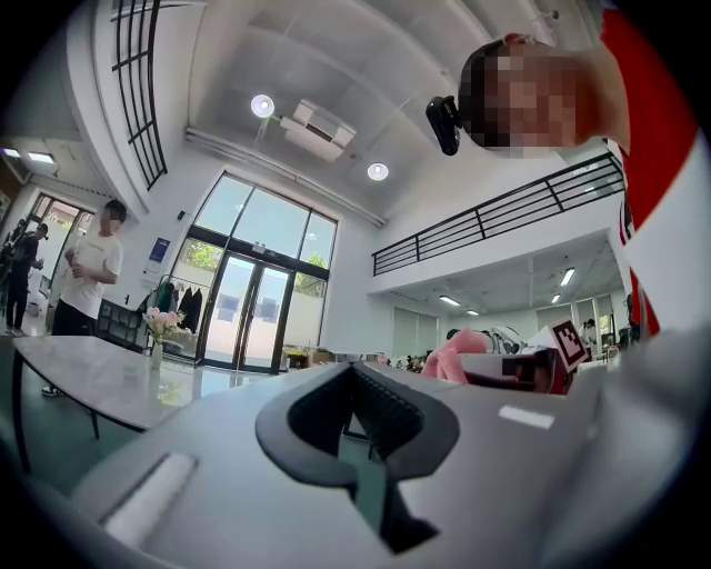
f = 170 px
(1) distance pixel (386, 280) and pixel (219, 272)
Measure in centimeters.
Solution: 387.8
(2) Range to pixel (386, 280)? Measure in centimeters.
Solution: 432.3
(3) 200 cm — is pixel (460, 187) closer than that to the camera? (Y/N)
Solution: N.
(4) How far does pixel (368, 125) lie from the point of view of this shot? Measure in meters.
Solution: 3.281
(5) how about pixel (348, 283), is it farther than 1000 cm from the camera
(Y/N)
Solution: N.
